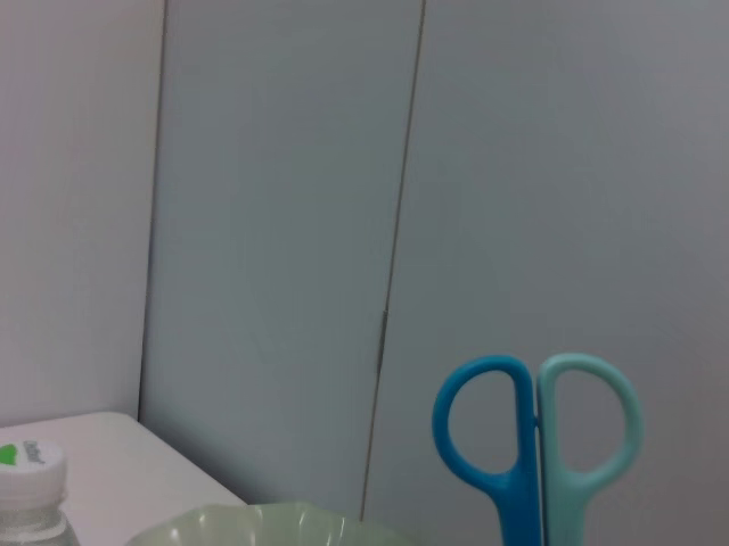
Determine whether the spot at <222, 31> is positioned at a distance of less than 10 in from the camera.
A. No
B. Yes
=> A
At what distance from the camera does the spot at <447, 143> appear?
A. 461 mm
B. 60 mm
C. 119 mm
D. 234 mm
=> A
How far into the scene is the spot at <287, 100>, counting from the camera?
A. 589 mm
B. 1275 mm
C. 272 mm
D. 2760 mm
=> A
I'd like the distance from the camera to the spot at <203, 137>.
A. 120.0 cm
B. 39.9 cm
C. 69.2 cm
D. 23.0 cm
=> C
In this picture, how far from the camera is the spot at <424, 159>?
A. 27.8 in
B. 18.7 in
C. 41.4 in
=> B
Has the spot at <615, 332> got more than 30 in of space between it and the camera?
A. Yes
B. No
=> B
